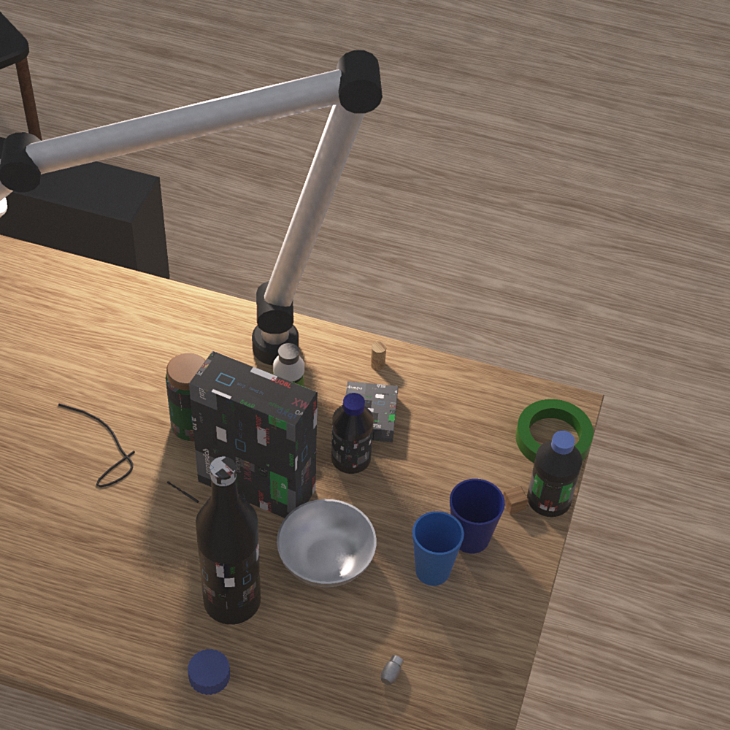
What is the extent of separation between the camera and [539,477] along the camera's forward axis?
6.241 ft

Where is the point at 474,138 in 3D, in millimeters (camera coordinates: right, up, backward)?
(287, 595, -3665)

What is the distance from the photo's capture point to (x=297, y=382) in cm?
201.8

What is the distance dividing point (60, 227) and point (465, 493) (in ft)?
4.86

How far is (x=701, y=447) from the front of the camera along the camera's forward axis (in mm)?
3045

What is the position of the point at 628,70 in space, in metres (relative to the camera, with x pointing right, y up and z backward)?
(0.732, 0.817, -3.871)

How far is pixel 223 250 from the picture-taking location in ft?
11.06

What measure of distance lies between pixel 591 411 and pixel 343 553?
1.472ft

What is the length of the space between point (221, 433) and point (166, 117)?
417 millimetres

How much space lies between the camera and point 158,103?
12.161 ft

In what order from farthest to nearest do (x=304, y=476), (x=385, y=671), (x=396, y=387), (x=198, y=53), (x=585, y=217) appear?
1. (x=198, y=53)
2. (x=585, y=217)
3. (x=396, y=387)
4. (x=304, y=476)
5. (x=385, y=671)

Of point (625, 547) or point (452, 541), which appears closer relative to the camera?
point (452, 541)

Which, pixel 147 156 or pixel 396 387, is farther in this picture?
pixel 147 156

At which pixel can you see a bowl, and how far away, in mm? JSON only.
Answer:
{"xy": [326, 542], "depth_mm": 1907}

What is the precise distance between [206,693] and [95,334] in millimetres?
631

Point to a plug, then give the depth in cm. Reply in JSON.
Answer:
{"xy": [392, 670], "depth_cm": 176.9}

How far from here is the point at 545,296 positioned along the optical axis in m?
3.31

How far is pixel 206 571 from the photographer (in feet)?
5.72

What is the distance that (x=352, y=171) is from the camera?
3565mm
